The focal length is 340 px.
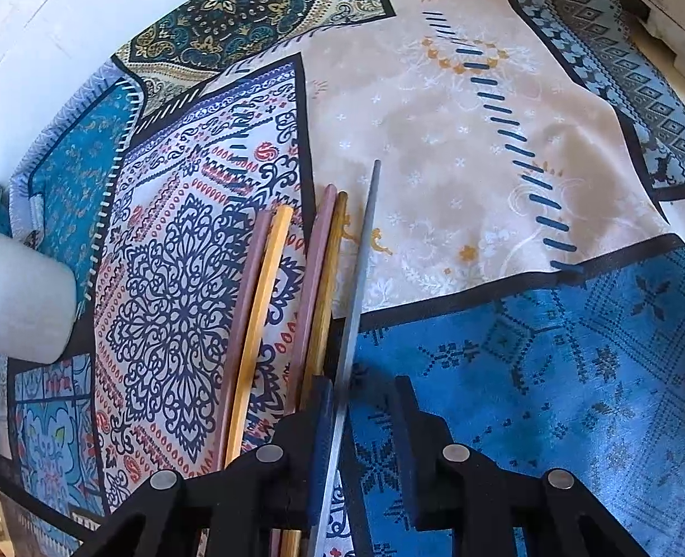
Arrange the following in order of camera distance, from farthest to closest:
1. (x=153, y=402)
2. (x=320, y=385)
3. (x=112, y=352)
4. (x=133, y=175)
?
1. (x=133, y=175)
2. (x=112, y=352)
3. (x=153, y=402)
4. (x=320, y=385)

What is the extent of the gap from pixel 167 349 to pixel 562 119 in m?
0.237

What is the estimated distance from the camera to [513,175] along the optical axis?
0.135 metres

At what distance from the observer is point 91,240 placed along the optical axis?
22.3 cm

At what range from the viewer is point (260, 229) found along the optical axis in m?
0.154

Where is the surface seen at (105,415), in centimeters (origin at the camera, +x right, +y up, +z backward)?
(-15.1, -8.3, -16.7)

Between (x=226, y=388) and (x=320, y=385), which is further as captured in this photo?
(x=226, y=388)

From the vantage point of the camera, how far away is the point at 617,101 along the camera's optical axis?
0.132m

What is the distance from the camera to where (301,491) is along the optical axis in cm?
6.6

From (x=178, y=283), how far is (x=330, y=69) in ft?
0.524

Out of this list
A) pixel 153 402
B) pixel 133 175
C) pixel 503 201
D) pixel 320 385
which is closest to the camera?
pixel 320 385

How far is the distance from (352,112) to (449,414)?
15.6 centimetres

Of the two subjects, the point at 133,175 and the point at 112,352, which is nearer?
the point at 112,352

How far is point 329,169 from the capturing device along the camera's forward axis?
0.163 meters

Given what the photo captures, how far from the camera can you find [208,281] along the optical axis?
0.167m

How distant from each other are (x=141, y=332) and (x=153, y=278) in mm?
32

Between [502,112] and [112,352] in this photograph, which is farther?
[112,352]

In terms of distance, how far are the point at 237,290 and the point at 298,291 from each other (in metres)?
0.032

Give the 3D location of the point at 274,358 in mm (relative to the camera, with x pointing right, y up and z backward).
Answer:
(-29, -33, -141)

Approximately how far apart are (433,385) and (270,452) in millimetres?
68

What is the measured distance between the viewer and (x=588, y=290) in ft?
0.360

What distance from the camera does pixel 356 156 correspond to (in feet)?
0.531

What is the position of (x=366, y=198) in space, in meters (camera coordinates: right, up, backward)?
(0.010, 0.036, -0.152)
